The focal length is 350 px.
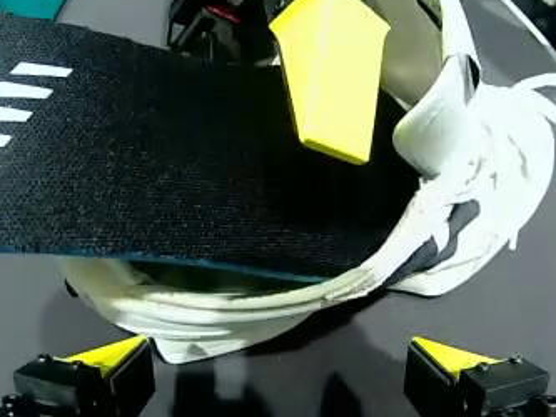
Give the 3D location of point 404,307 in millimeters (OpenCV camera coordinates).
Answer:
(73, 58, 190)

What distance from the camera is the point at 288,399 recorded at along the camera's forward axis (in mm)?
168

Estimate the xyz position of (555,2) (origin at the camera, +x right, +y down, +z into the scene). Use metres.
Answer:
(1.566, -1.205, 1.283)

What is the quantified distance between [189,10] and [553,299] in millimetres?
283

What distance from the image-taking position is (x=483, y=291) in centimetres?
19.3

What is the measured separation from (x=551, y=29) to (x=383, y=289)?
8.295ft

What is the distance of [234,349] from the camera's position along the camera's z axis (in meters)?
0.170

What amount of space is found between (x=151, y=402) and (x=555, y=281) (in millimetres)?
278

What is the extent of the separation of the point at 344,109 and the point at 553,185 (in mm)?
266

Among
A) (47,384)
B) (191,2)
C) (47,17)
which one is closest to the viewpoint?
(47,384)

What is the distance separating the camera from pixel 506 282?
0.195 m

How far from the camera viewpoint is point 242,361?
0.177 metres

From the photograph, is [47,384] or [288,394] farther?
[288,394]

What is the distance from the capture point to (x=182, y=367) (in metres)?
0.174

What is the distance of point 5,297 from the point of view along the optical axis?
18.5 centimetres

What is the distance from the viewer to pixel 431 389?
0.089m

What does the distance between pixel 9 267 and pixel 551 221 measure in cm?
40.6

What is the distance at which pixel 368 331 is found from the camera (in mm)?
184

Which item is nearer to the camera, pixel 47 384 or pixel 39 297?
pixel 47 384

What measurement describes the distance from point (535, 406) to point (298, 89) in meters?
0.096

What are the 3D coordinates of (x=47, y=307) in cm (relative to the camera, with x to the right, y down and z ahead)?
(-14.8, 6.2, 18.4)

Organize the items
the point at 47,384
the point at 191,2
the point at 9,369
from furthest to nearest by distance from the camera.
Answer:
1. the point at 9,369
2. the point at 191,2
3. the point at 47,384

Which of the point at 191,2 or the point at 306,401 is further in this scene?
the point at 306,401
